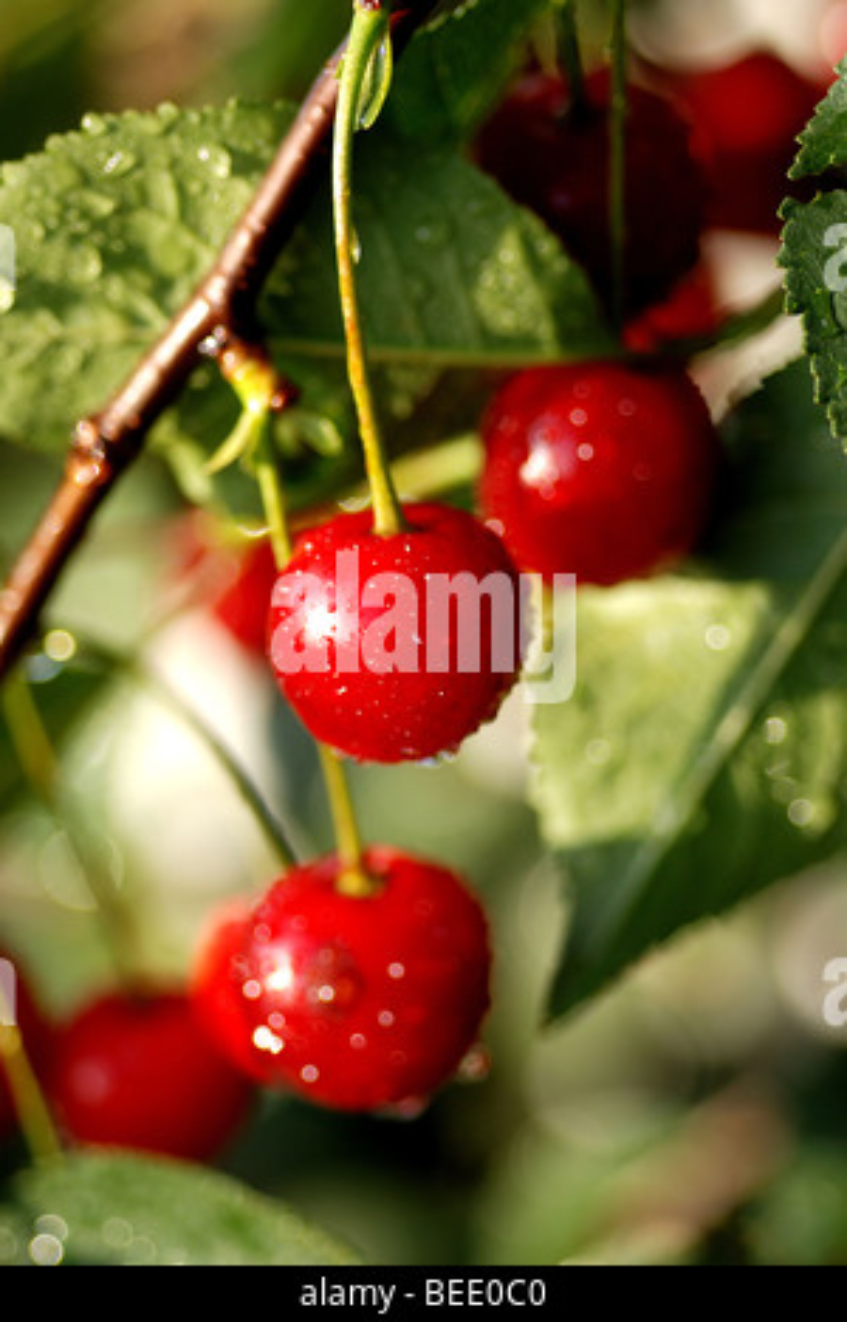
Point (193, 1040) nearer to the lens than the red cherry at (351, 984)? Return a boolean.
False
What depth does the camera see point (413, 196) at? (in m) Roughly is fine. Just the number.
0.20
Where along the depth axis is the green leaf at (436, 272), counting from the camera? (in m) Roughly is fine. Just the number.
0.21
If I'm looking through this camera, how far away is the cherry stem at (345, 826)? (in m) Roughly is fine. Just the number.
0.21
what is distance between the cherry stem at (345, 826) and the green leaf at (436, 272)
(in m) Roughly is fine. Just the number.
0.04
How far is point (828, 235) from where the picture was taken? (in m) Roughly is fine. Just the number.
0.18
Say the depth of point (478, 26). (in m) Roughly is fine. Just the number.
0.19
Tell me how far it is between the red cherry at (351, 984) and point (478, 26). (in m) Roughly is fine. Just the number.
0.07
